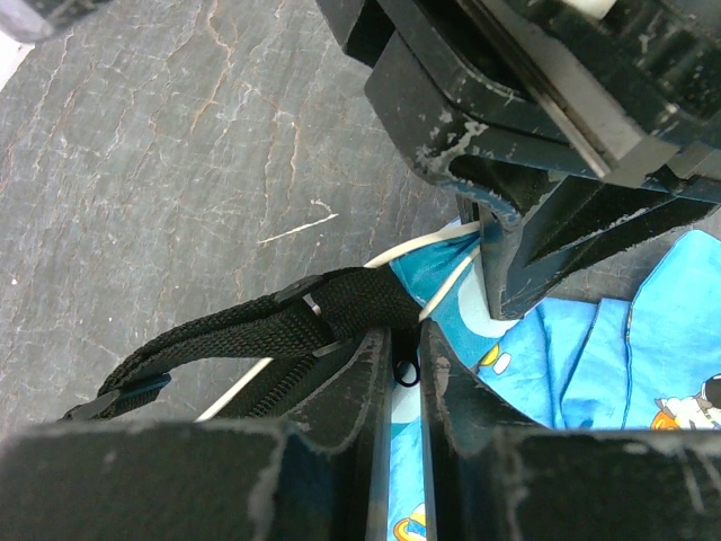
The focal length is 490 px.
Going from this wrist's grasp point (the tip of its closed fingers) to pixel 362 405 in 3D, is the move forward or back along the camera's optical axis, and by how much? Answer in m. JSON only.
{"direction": "back", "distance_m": 0.063}

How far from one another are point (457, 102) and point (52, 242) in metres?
0.469

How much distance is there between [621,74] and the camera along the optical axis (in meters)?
0.053

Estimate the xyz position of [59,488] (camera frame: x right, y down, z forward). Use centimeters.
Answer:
(-1.9, 1.4, 3.3)

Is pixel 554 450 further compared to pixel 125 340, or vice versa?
pixel 125 340

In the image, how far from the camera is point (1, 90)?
1.561ft

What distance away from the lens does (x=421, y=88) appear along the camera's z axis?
0.219ft

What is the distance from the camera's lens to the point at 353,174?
1.290 ft

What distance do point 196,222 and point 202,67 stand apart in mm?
138

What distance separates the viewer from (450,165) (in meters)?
0.070

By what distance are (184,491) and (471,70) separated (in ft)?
0.176

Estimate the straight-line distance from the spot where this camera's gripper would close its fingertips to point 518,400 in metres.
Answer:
0.219

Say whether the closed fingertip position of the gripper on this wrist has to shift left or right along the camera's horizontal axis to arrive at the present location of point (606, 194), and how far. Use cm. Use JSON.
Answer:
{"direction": "right", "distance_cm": 4.9}

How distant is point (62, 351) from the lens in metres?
0.427

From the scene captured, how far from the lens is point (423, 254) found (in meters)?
0.138

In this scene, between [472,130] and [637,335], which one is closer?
[472,130]

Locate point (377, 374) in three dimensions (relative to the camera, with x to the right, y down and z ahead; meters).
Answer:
(0.004, 0.022, 0.101)

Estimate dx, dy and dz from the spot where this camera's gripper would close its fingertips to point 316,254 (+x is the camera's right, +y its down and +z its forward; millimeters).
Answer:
(-48, -32, 242)

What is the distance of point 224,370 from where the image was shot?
395 mm

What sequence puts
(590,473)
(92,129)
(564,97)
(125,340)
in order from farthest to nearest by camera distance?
(92,129) > (125,340) > (564,97) > (590,473)

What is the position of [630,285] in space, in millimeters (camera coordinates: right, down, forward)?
(197, 11, 336)

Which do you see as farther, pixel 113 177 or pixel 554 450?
pixel 113 177

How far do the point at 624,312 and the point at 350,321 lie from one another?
266 millimetres

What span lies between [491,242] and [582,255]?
0.134 ft

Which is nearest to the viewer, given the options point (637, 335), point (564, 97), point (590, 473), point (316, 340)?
point (590, 473)

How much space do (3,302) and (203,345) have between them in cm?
40.6

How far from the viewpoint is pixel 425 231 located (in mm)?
375
